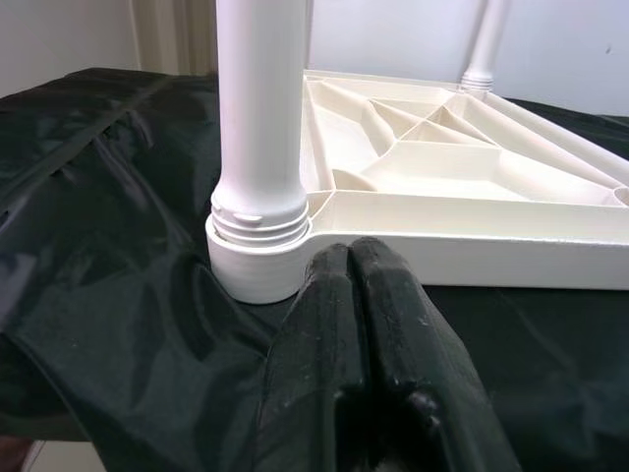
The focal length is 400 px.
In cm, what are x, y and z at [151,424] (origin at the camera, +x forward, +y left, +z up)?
(13.7, 5.7, -6.4)

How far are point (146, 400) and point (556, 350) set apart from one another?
0.602 ft

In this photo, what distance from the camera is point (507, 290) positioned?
0.731 feet

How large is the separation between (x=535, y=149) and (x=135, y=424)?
15.42 inches

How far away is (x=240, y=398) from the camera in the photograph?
148 millimetres

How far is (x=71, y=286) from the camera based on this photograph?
198 mm

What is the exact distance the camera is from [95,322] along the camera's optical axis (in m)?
0.18

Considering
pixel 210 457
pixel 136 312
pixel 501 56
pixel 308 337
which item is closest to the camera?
pixel 308 337

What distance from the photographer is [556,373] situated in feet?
0.60

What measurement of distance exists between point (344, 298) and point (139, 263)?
0.571 ft

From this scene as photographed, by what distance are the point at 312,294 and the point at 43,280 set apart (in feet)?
0.61

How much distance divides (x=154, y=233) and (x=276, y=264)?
89 mm

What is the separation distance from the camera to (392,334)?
6.1 centimetres

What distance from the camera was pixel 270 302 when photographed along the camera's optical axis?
0.20 metres

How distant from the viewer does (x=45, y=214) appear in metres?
0.24

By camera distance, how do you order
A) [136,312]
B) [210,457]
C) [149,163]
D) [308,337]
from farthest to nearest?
[149,163] → [136,312] → [210,457] → [308,337]

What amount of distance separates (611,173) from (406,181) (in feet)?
0.54

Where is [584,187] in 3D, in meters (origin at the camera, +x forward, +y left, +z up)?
(0.308, -0.205, 0.038)

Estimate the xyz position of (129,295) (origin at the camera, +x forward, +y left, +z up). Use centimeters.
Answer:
(19.4, 9.2, -2.9)

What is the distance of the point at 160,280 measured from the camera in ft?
0.65

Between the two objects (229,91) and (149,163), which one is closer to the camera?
(229,91)

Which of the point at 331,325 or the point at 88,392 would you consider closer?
the point at 331,325

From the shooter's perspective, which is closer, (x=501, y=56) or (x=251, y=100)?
(x=251, y=100)
